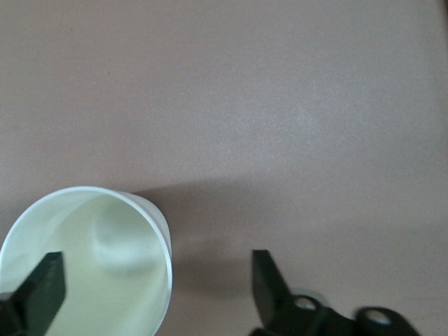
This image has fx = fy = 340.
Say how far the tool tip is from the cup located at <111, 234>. Around 2.6in to the cup located at <111, 234>.
